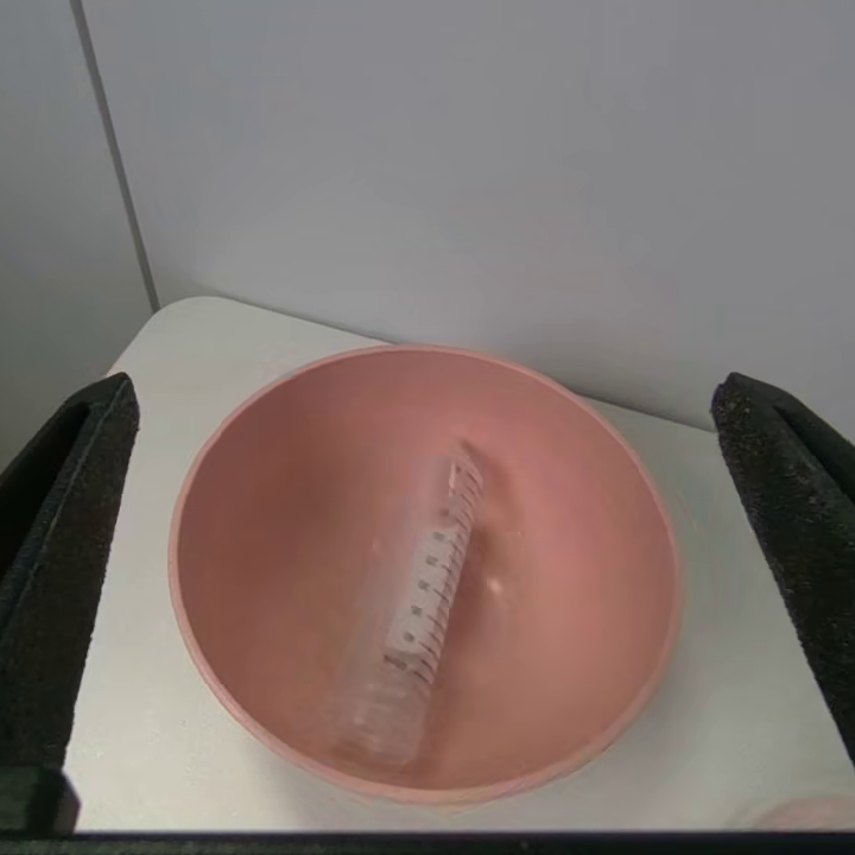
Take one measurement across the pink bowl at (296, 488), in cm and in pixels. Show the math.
True size ≈ 14.5 cm
Opposite edges: (171, 575), (678, 575)
Apparent size = 678 − 171 = 507 px
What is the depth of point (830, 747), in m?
0.264
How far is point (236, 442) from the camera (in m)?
0.253
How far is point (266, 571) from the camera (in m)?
0.272
